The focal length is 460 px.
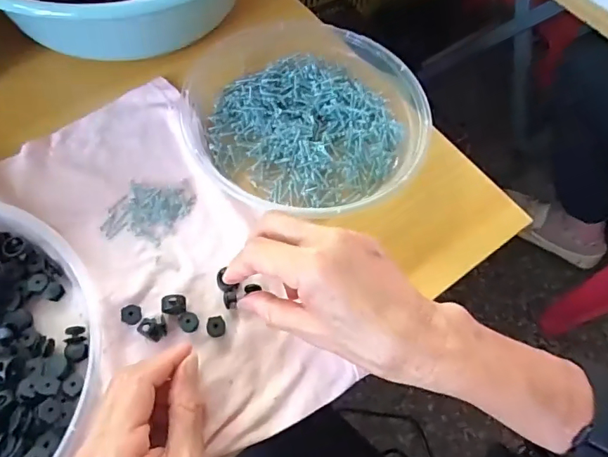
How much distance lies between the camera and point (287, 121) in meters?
0.402

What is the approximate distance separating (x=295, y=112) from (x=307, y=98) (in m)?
0.019

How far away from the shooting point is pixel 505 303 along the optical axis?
95.0 cm

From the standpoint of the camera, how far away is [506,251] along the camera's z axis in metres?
0.968

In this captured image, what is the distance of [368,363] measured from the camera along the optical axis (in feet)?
0.851

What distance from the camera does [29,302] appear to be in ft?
1.061

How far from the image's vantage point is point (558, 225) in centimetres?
94.3

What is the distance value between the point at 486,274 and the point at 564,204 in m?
0.196

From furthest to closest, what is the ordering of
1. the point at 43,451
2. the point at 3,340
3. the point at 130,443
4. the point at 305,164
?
the point at 305,164, the point at 3,340, the point at 43,451, the point at 130,443

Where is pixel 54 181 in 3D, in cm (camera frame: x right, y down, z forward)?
(-20.4, -3.8, 36.8)

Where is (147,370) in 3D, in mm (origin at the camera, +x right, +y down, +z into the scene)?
(-90, 81, 266)

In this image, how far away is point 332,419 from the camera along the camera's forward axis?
43.3 cm

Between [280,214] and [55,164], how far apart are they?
0.215 metres

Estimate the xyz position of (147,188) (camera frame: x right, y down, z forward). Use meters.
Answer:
(-0.127, -0.033, 0.371)

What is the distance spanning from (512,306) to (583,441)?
28.86 inches

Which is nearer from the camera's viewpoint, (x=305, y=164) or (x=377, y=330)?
(x=377, y=330)

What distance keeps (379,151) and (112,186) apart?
227 mm

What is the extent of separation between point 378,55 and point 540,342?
72.6 centimetres

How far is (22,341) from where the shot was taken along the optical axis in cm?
30.8

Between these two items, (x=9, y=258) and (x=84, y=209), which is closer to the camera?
(x=9, y=258)

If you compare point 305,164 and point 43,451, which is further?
point 305,164

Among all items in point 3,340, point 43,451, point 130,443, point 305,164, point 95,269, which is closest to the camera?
point 130,443

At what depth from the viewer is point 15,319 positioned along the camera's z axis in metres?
0.313
